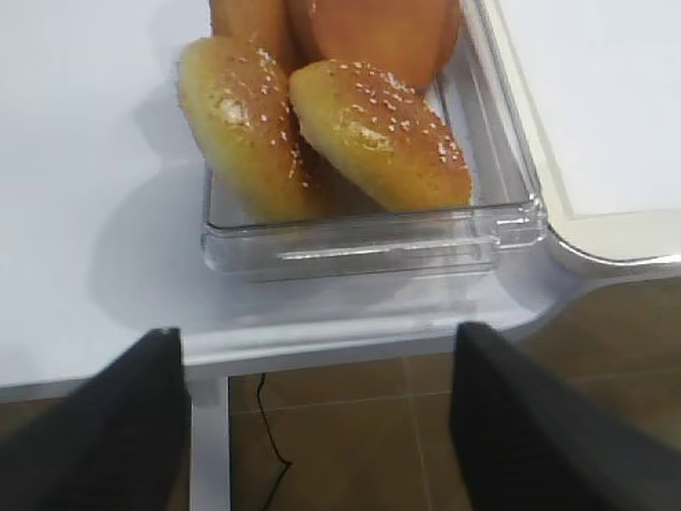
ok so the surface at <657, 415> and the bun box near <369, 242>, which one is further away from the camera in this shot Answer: the surface at <657, 415>
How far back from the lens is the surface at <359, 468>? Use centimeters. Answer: ~109.3 cm
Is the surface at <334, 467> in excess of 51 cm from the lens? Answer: yes
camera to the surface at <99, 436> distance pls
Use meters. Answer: ~0.079 m
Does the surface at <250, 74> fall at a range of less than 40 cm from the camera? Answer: yes
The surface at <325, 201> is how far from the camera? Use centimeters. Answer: ~27.1 cm
